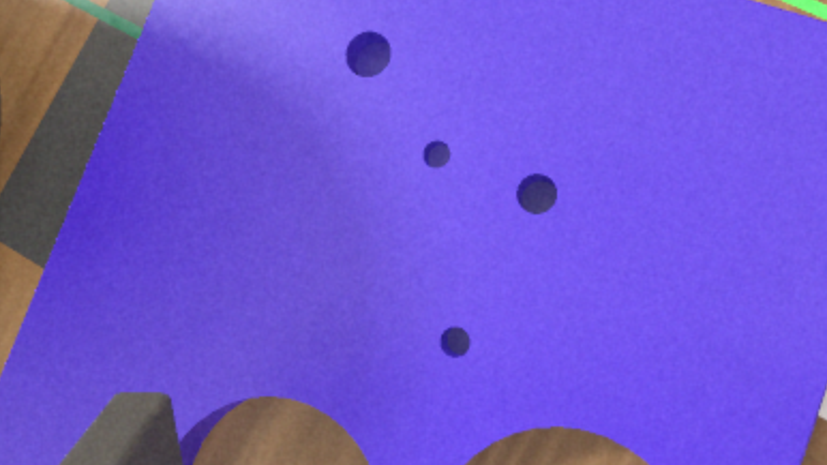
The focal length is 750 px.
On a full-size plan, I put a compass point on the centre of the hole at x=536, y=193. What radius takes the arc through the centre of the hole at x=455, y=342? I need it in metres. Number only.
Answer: 0.029
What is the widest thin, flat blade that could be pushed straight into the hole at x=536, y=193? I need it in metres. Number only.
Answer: 0.007
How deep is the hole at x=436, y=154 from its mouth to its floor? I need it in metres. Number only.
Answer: 0.004
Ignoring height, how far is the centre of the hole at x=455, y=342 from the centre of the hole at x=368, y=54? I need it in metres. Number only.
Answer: 0.054
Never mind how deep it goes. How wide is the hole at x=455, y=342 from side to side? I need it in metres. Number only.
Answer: 0.005
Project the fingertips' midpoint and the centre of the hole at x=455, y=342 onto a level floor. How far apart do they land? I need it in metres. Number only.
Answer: 0.024
